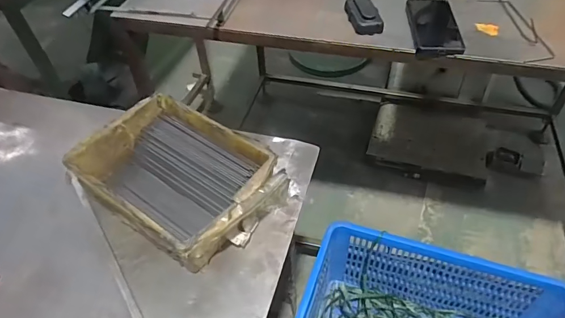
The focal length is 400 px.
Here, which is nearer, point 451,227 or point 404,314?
point 404,314

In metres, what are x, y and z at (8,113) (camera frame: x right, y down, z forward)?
(-0.500, -0.084, 0.764)

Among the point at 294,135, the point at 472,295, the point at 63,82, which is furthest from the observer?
the point at 63,82

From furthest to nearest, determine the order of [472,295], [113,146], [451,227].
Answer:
[451,227] > [472,295] > [113,146]

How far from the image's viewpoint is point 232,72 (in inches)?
80.11

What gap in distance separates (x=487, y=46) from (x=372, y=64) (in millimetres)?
1356

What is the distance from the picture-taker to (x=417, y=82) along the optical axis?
5.467 feet

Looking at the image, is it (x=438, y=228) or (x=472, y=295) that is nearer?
(x=472, y=295)

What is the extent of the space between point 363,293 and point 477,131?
856 millimetres

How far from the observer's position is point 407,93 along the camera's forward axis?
67.11 inches

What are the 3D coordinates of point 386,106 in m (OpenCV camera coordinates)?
(0.450, -0.228, 1.723)

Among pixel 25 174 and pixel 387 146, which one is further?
pixel 387 146

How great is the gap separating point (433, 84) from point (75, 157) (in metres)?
1.443

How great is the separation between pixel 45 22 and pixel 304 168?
86.54 inches

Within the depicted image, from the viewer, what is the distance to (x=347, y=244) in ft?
3.488

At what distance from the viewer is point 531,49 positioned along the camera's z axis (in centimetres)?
65.1

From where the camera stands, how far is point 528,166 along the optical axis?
4.922 feet

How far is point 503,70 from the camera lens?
653 millimetres

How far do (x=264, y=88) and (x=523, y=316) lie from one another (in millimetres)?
1313

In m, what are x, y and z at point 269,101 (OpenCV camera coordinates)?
(-0.057, -0.262, 1.848)

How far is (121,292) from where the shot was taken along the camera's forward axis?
50.5cm

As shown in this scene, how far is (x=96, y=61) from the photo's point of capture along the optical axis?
1995 millimetres

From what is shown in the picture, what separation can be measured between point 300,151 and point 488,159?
3.681 feet
